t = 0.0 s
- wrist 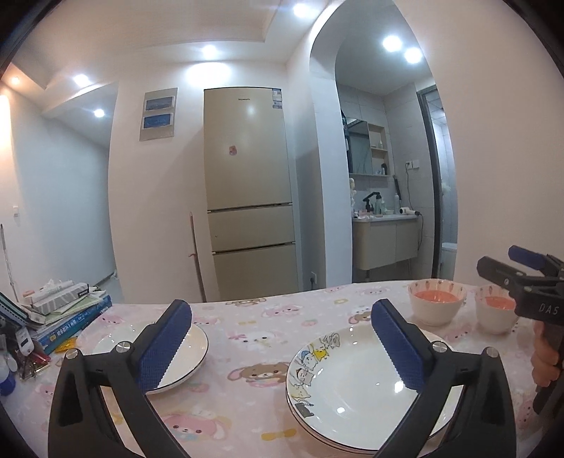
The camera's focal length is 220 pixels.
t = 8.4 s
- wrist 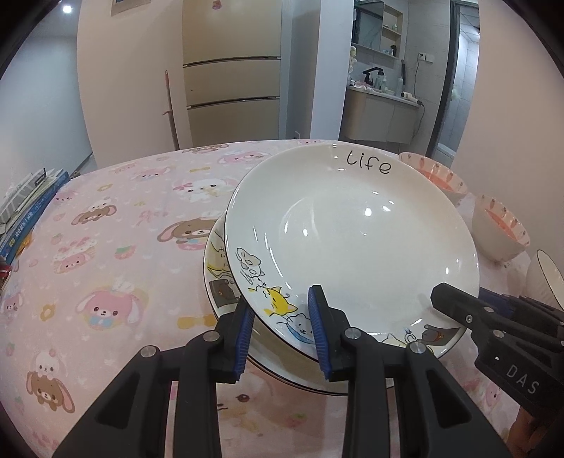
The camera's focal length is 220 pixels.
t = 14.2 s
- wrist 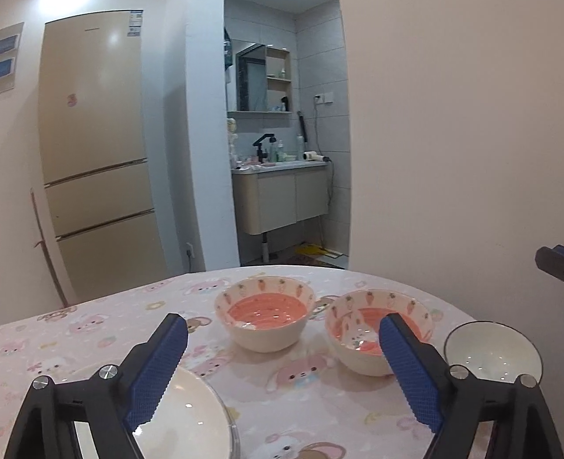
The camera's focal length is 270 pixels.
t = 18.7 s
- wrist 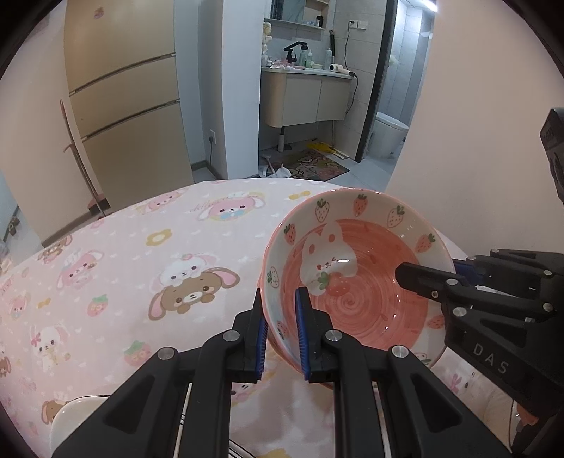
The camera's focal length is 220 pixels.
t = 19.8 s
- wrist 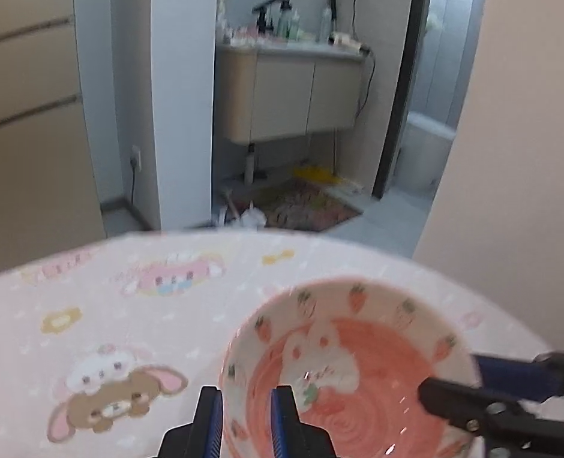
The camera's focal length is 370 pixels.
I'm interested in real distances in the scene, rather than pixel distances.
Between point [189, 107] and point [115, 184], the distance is 0.67 metres.
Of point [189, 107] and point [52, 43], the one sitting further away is point [189, 107].
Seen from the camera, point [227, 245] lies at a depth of 0.36 metres.
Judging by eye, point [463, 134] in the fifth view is 0.44 metres from the camera.
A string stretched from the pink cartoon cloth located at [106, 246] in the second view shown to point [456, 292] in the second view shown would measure 0.34 metres.
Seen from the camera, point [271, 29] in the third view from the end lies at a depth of 1.91 metres.
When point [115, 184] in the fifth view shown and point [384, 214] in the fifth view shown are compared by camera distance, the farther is point [384, 214] in the fifth view shown.
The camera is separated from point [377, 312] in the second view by 0.14 metres.
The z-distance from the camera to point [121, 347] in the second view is 0.12 metres.
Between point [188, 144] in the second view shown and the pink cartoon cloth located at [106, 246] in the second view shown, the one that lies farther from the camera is point [188, 144] in the second view shown.
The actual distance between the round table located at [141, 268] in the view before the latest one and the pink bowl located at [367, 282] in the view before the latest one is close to 0.23 metres.
